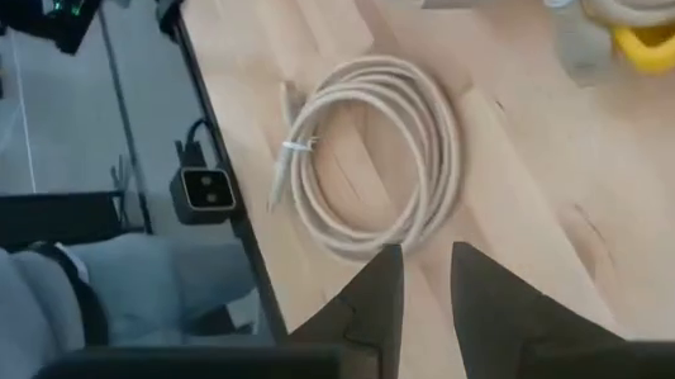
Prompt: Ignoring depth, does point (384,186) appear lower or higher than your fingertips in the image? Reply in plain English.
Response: In the image, point (384,186) appears higher than the fingertips.

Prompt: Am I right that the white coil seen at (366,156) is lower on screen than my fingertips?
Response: Nope.

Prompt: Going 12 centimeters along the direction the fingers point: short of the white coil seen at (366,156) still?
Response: yep

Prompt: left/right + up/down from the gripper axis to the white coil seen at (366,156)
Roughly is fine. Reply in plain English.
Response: Move 3 centimeters to the left and 3 centimeters down.

